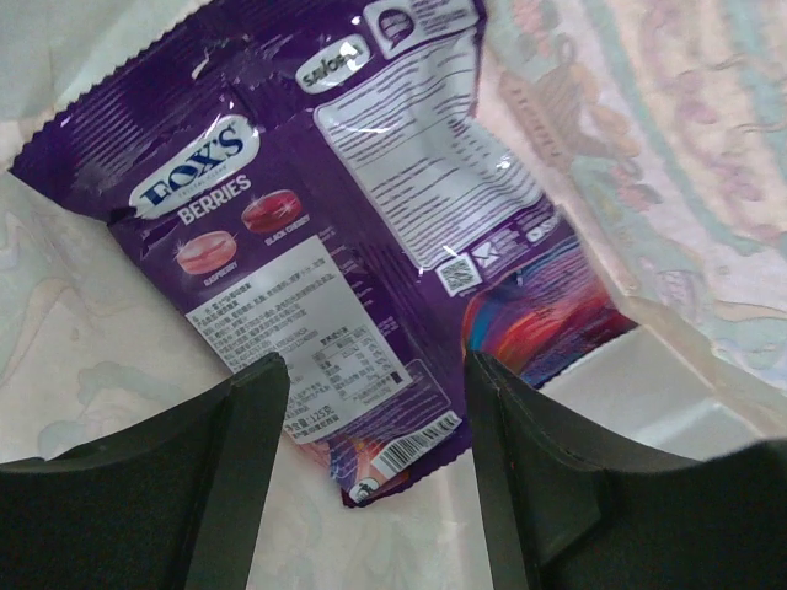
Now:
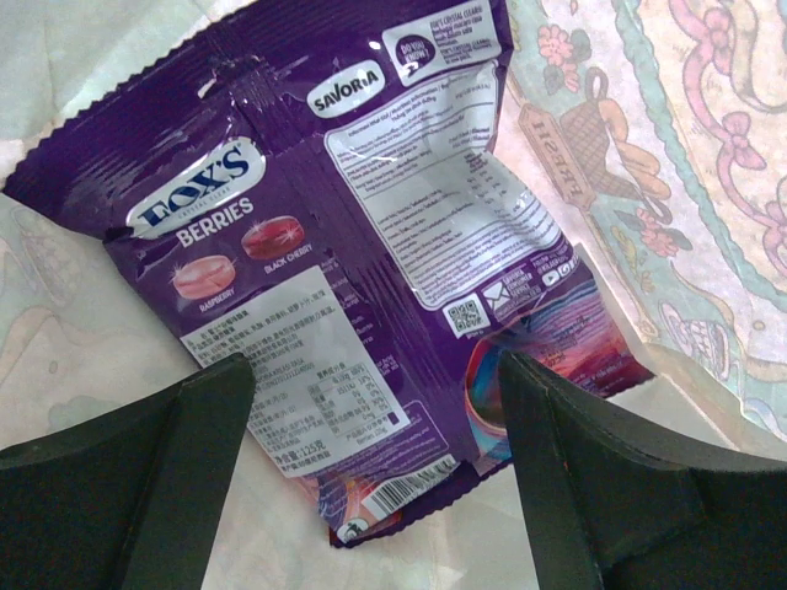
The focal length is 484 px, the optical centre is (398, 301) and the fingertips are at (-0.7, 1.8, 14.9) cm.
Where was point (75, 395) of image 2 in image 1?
[100, 360]
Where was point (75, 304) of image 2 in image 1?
[90, 277]
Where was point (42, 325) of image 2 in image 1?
[60, 295]
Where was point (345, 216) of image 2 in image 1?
[339, 187]
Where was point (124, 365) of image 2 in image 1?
[141, 335]
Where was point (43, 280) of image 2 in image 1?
[58, 254]
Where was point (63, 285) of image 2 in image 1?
[77, 260]
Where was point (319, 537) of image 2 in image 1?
[335, 492]
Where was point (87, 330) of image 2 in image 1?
[104, 301]
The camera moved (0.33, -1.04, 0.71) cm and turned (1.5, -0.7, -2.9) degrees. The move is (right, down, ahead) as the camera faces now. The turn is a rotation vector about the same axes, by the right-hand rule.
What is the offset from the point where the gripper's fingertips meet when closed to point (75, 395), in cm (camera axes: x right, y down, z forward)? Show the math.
In image 1: (100, 360)
Lens distortion: small
Without the rotation = (100, 360) rotated by (-1.5, 0.7, 2.9) degrees = (104, 357)
Parallax in y = 357 − 395 = -38 px
Pixels from centre = 357 − 301 = 56 px
Depth = (focal length × move down − pixels from centre × move ahead) / parallax = (484 × (-1.04) − 56 × 0.71) / (-38) = (-503.36 − 39.76) / (-38) = -543.12 / (-38) = 14.3 cm
Right of the camera ≈ -9.7 cm
Down from the camera ≈ 2.8 cm
Offset = (right, down, depth) − fingertips = (-9.7, 2.8, 14.3) − (-0.7, 1.8, 14.9) = (-9.0, 1.0, -0.6) cm
Between the fingers? no
